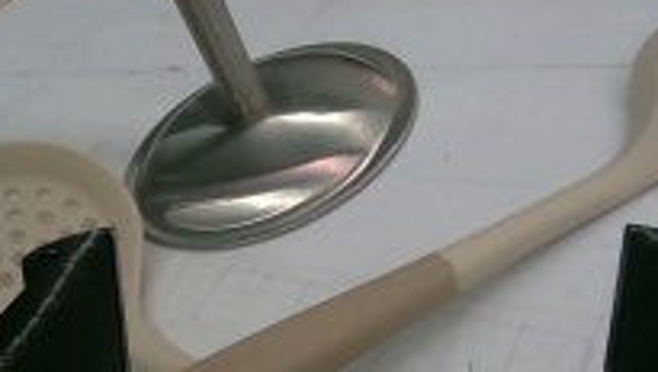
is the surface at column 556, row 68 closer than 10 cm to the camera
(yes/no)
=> no
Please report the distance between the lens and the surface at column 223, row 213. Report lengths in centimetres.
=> About 29.1 cm from the camera.
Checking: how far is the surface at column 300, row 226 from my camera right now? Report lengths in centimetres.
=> Roughly 27.6 cm from the viewpoint.
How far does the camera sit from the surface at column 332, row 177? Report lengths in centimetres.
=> Looks like 28.5 cm.
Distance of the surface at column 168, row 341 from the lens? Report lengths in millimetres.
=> That's 248 mm.
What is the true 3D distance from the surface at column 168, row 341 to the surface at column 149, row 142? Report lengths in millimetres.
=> They're about 139 mm apart.
